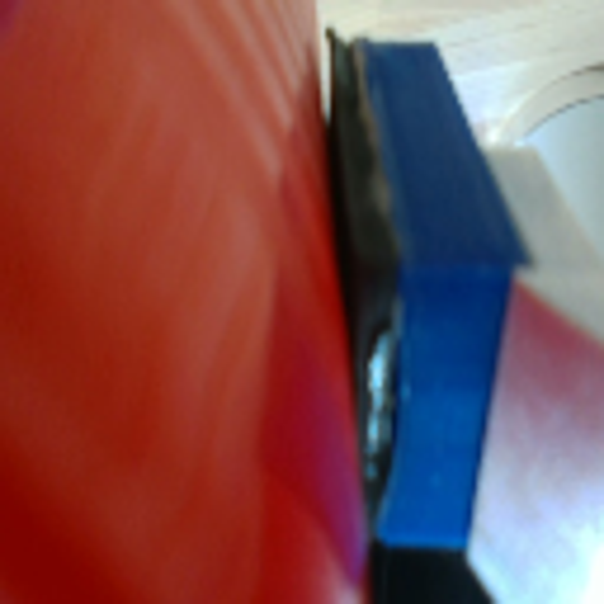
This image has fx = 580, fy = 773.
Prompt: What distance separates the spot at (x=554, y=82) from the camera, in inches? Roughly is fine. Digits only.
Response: 16

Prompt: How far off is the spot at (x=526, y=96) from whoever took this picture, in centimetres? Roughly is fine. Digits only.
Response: 42

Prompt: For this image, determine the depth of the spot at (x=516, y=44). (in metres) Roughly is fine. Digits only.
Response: 0.40

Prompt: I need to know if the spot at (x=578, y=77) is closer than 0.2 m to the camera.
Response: No

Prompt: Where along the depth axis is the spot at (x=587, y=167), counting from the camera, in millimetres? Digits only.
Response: 445

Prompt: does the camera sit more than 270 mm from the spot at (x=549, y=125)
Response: Yes

